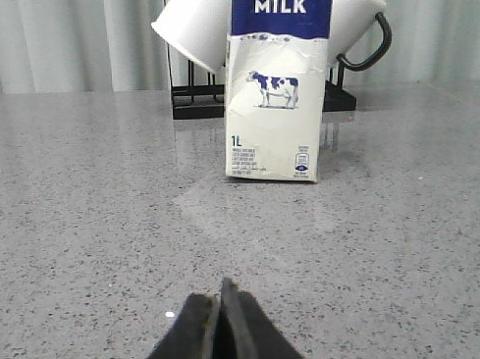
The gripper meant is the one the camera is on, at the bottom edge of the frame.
Image-frame vertical shift to point the gripper at the milk at (278, 38)	up
side shift to align with the milk at (278, 38) (millimetres)	48 to the right
forward gap from the gripper tips along the approach axis to the milk at (278, 38) (millimetres)	267
